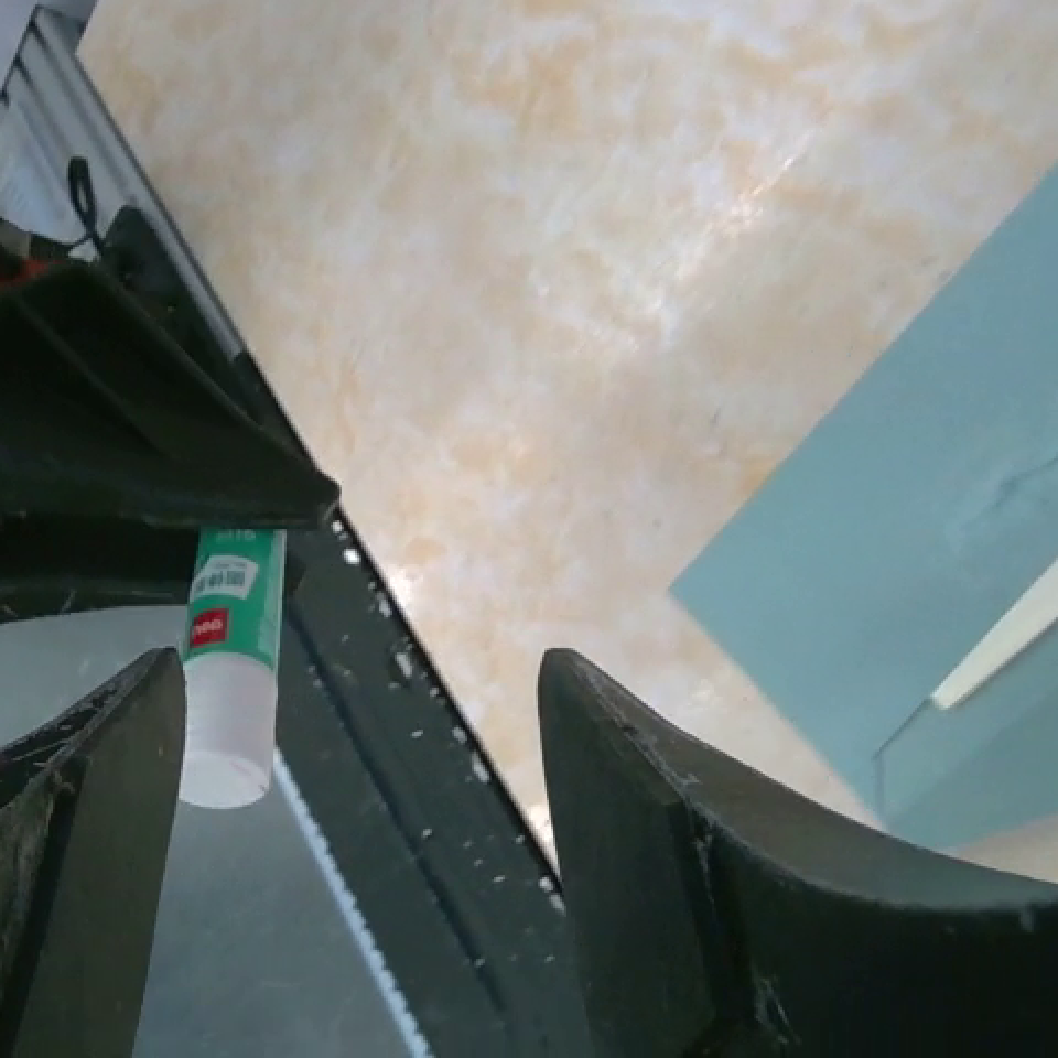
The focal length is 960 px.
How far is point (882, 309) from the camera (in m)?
0.321
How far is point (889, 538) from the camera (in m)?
0.322
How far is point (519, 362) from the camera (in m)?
0.423
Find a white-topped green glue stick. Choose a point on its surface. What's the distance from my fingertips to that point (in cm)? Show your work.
Where the fingertips would meet: pixel (363, 667), depth ≈ 14.9 cm
White-topped green glue stick: pixel (234, 600), depth ≈ 19.1 cm
Ahead = object depth − fingertip depth = 19.1 − 14.9 = 4.2 cm
Right of the fingertips ≈ -2.7 cm
Down from the fingertips ≈ -0.7 cm
Total distance = √(ahead² + right² + down²) = √(4.2² + (-2.7)² + (-0.7)²) = 5.0 cm
